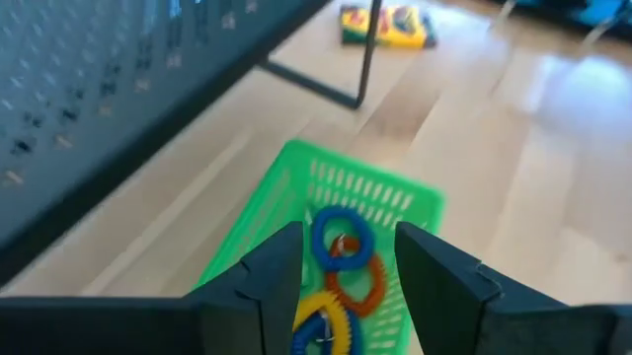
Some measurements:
### Does the gap between the lens and the surface at <508, 210> exceed 530 millimetres? (Y/N)
N.

### How far is the surface at <499, 108> from me, looking through this camera?
Approx. 330 millimetres.

### Report the depth value at the surface at <272, 151>.
Approx. 292 millimetres.

### For the surface at <487, 34> and the surface at <375, 180>, which is farther from the camera?
The surface at <487, 34>.

### Order the surface at <241, 133> and the surface at <609, 319> by distance to the camera: which is closest?
The surface at <609, 319>.

### Measure how far the surface at <487, 34> and the surface at <508, 210> are from each other.
Approx. 257 millimetres.

